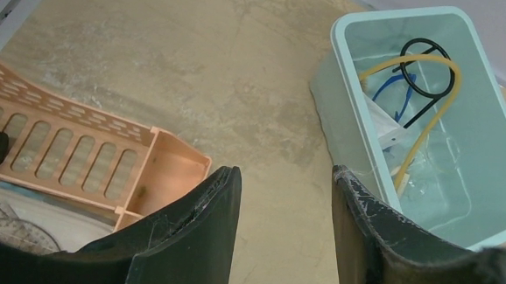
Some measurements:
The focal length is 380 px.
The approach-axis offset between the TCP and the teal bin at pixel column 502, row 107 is 9 inches.
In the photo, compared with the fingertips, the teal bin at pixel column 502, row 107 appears higher.
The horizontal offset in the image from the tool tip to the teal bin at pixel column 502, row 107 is 10 inches to the right.
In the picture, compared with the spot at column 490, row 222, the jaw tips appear higher.
